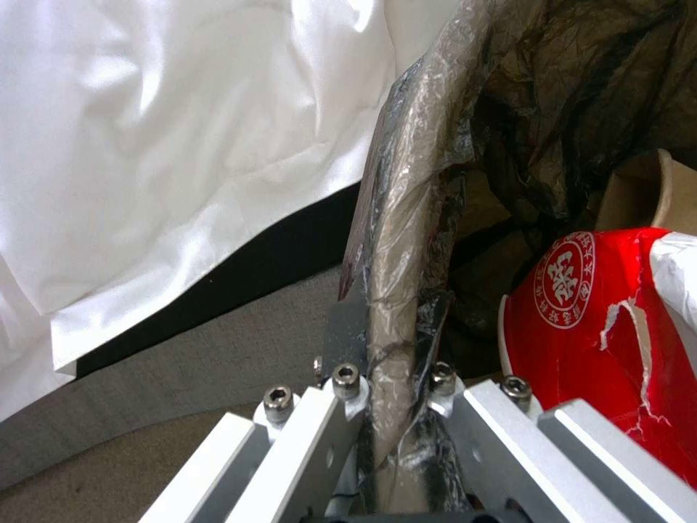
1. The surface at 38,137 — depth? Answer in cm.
Looks like 19.8 centimetres.
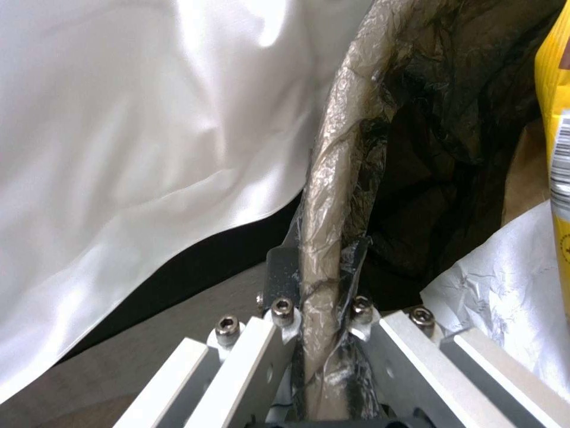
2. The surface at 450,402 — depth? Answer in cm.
Looks like 6.3 centimetres.
